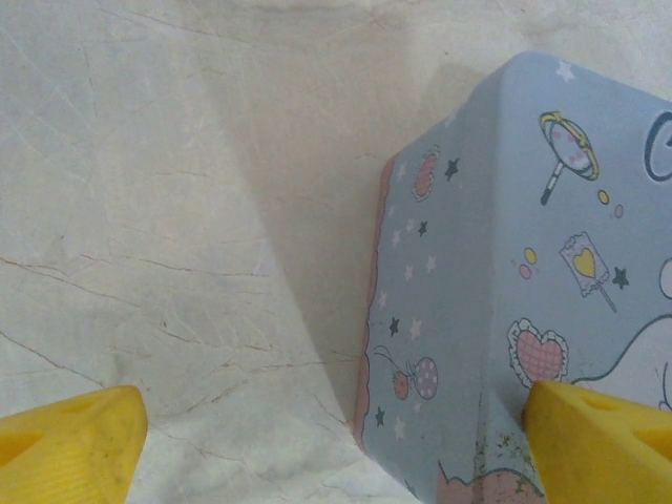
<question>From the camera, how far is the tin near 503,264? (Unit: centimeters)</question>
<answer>Around 9.5 centimeters.</answer>
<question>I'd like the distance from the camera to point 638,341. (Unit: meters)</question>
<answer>It's 0.105 meters away.</answer>
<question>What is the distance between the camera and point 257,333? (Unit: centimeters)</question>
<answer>Around 14.7 centimeters.</answer>
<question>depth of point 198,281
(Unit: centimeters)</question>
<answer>Estimated at 14.3 centimeters.</answer>
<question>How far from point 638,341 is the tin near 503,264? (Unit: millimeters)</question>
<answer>Best guess: 45 millimeters.</answer>
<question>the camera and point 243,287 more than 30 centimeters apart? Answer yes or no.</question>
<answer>no</answer>
